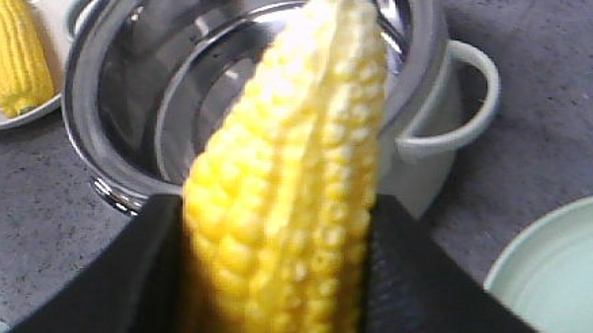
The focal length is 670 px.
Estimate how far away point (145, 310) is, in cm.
8.5
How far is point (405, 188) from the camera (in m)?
0.372
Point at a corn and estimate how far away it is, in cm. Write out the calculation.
Pixel: (282, 182)
Edge pixels: (185, 201), (369, 212)
Apparent size = sqrt((369 - 185)^2 + (212 - 201)^2) = 184 px
Physical size: about 2.9 cm
Distance = focal length * physical size / apparent size = 670 * 2.9 / 184 = 10.6 cm
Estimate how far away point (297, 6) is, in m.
0.497
